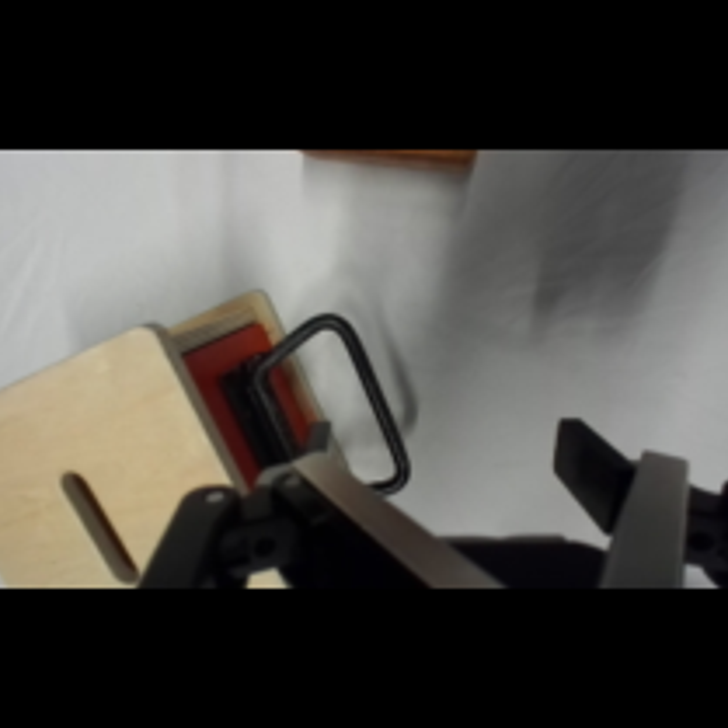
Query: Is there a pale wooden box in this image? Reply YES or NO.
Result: YES
